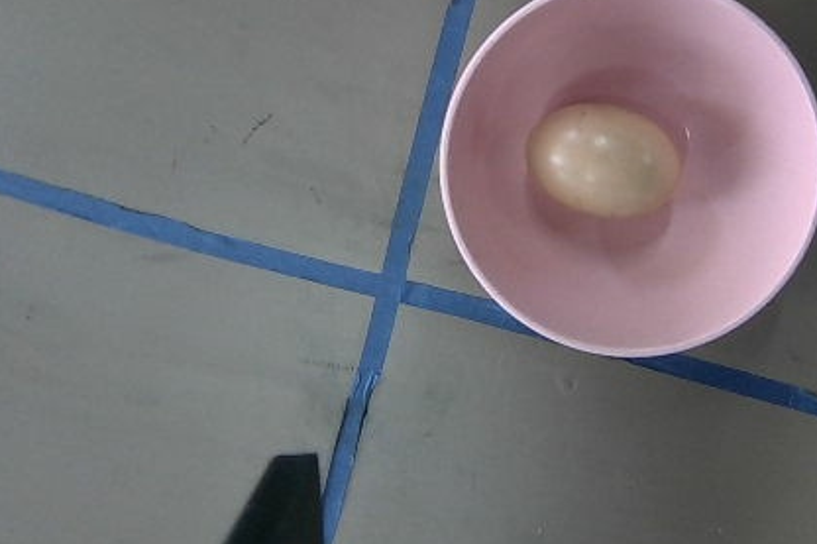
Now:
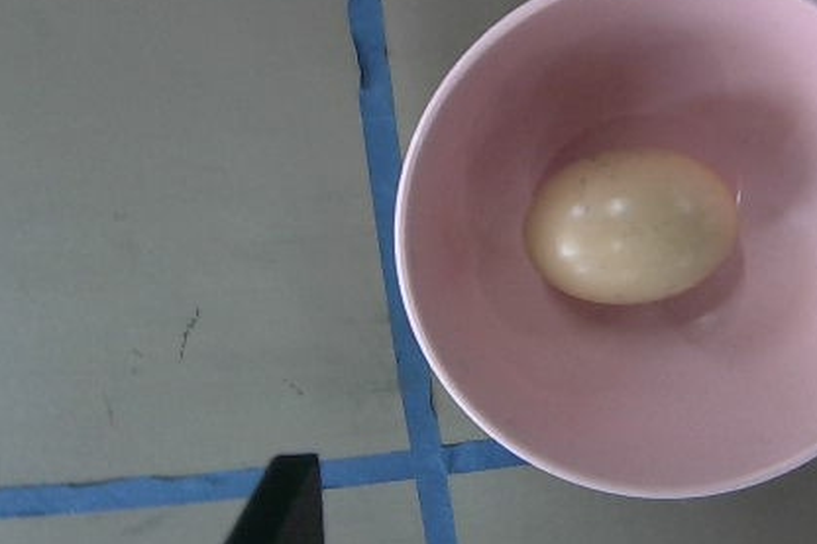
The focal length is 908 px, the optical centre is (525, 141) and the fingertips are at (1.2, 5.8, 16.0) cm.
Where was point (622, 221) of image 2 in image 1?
[601, 151]
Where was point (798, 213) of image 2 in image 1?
[719, 202]
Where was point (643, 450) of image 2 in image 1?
[555, 311]
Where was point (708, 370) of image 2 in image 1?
[615, 285]
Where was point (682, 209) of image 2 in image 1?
[644, 160]
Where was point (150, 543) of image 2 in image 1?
[158, 270]
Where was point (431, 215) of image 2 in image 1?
[473, 104]
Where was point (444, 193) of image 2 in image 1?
[487, 92]
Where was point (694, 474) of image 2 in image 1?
[584, 336]
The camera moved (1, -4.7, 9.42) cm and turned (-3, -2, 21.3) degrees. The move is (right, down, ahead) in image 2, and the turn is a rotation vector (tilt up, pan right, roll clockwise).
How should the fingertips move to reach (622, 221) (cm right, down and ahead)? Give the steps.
In image 1: (601, 151)
Lens distortion: small
Without the rotation = (601, 151) rotated by (3, 2, -21.3) degrees = (622, 70)
Parallax in y = 70 - 221 = -151 px
Pixels from centre = 70 - 141 = -71 px
Depth = (focal length * move down - pixels from centre * move ahead) / parallax = (908 * (-4.7) - (-71) * 9.42) / (-151) = (-4267.6 - (-668.82)) / (-151) = -3598.78 / (-151) = 23.8 cm
Right of the camera = (x - centre x) * depth / focal length = (622 - 525) * 23.8 / 908 = 2.5 cm
Down from the camera = (y - centre y) * depth / focal length = (221 - 141) * 23.8 / 908 = 2.1 cm
From the fingertips = (right, down, depth) - fingertips = (2.5, 2.1, 23.8) - (1.2, 5.8, 16.0) = (1.3, -3.7, 7.8) cm
Is that point where the fingertips would close? no
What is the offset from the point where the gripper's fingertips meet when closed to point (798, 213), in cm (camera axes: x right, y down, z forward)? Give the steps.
In image 1: (719, 202)
Lens distortion: small
Without the rotation = (719, 202) rotated by (3, 2, -21.3) degrees = (752, 75)
Parallax in y = 75 - 213 = -138 px
Pixels from centre = 75 - 141 = -66 px
Depth = (focal length * move down - pixels from centre * move ahead) / parallax = (908 * (-4.7) - (-66) * 9.42) / (-138) = (-4267.6 - (-621.72)) / (-138) = -3645.88 / (-138) = 26.4 cm
Right of the camera = (x - centre x) * depth / focal length = (798 - 525) * 26.4 / 908 = 7.9 cm
Down from the camera = (y - centre y) * depth / focal length = (213 - 141) * 26.4 / 908 = 2.1 cm
From the fingertips = (right, down, depth) - fingertips = (7.9, 2.1, 26.4) - (1.2, 5.8, 16.0) = (6.7, -3.7, 10.4) cm
Is that point where the fingertips would close? no
